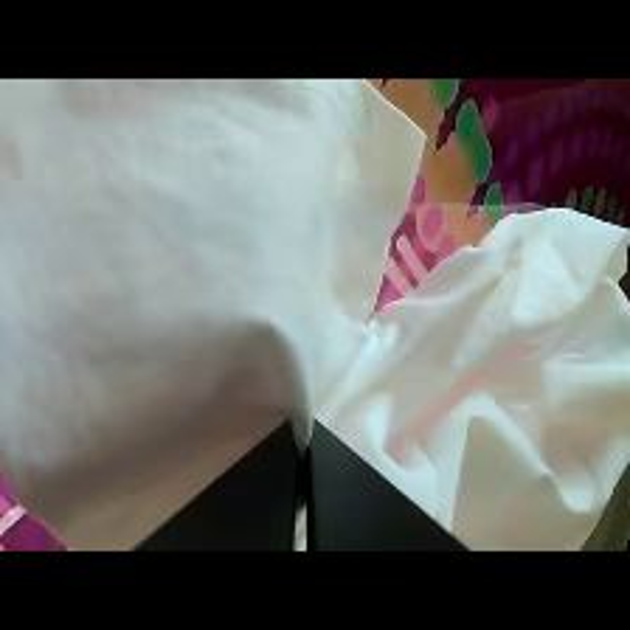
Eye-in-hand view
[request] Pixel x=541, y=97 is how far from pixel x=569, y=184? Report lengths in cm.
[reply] Approximately 7.8 cm.
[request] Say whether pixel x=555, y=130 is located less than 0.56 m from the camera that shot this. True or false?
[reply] True
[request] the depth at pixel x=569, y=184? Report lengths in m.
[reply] Looks like 0.434 m.
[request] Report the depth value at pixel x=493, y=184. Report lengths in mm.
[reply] Pixel x=493, y=184 sits about 358 mm away.
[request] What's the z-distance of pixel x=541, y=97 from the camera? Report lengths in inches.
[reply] Looks like 14.9 in.
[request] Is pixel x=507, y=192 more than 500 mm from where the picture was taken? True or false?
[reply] False
